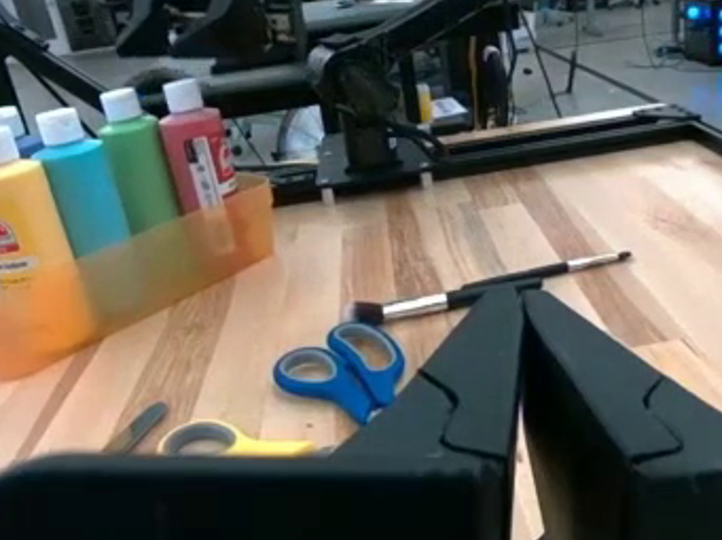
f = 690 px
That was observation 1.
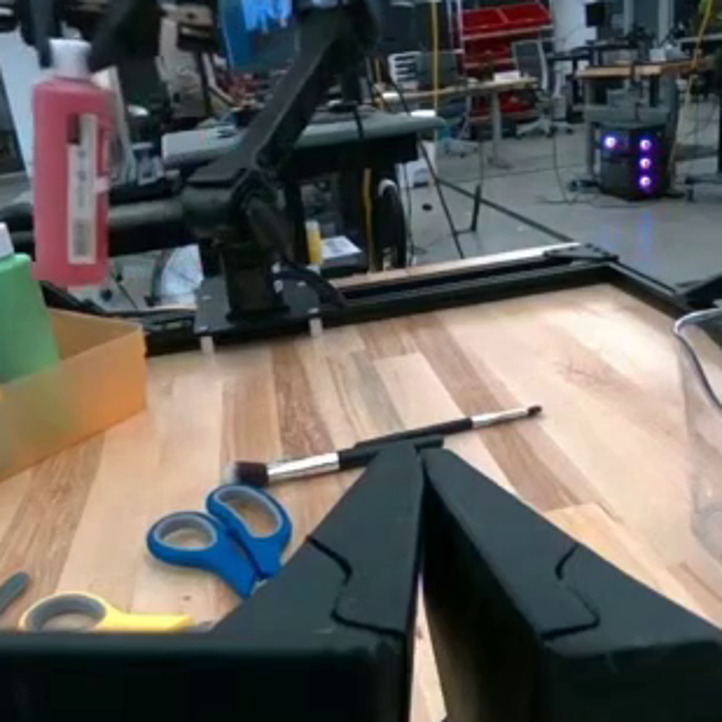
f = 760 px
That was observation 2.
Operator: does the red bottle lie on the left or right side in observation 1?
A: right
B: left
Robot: B
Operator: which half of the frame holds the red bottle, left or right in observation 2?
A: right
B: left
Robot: B
